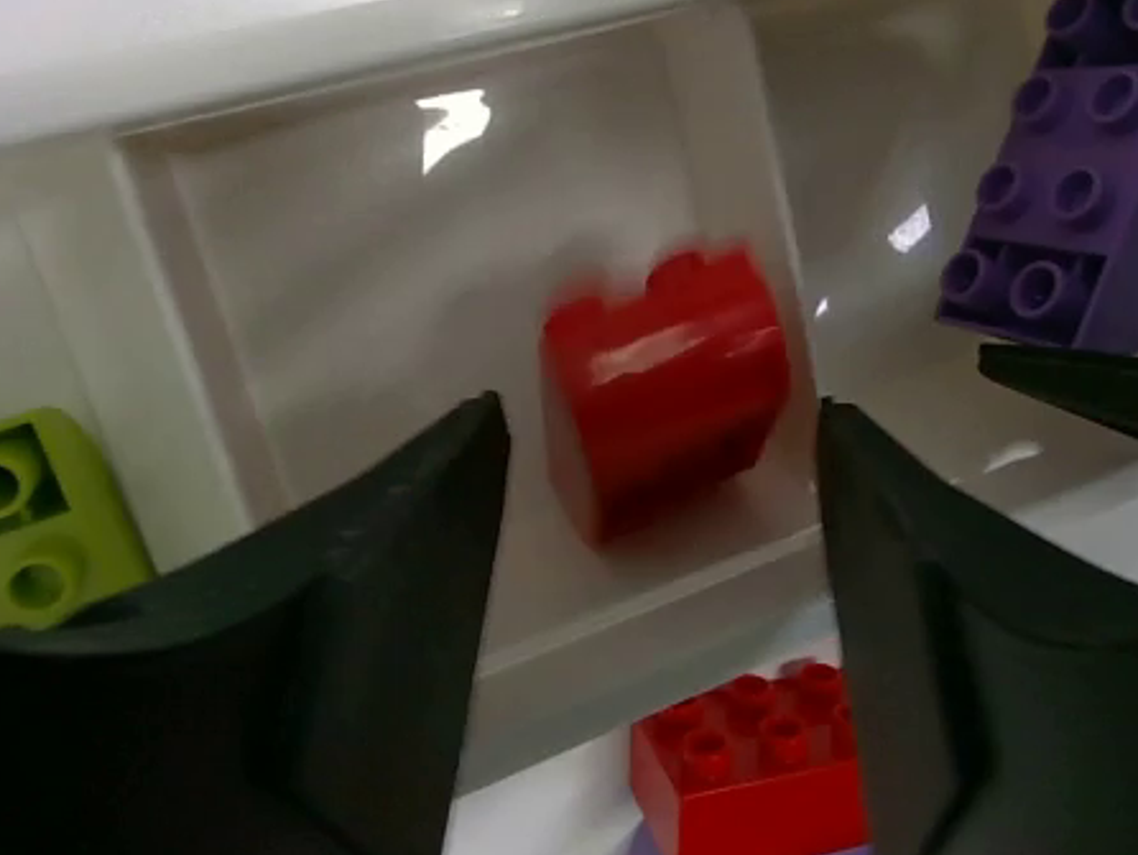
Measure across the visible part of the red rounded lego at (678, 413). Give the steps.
Real size ≈ 3.3 cm
Edge pixels: (630, 294), (708, 485)
Apparent size = √((708 - 630)² + (485 - 294)²) = 206 px
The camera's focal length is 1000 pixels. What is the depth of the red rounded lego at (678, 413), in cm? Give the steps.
Distance from the camera = focal length × real size / apparent size = 1000 × 3.3 / 206 = 16.0 cm
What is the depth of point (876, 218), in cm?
20.4
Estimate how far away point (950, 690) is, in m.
0.075
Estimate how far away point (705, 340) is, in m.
0.151
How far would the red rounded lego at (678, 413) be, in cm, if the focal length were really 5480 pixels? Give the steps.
Distance from the camera = focal length × real size / apparent size = 5480 × 3.3 / 206 = 87.8 cm
